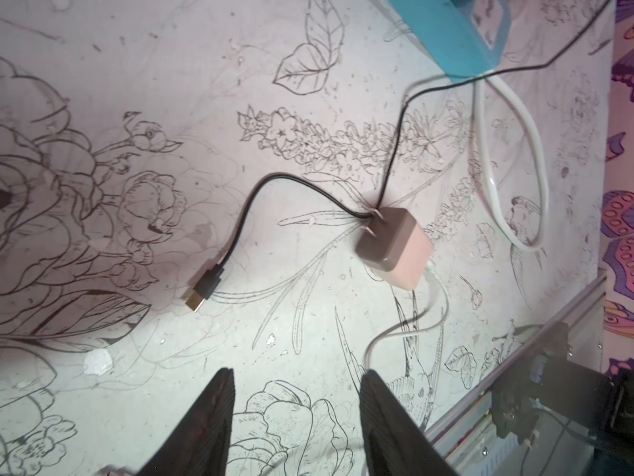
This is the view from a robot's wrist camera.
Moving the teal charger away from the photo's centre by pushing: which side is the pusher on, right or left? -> Left
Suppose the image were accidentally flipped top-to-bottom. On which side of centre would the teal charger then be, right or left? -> Right
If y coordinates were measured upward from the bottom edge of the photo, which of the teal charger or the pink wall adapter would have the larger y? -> The teal charger
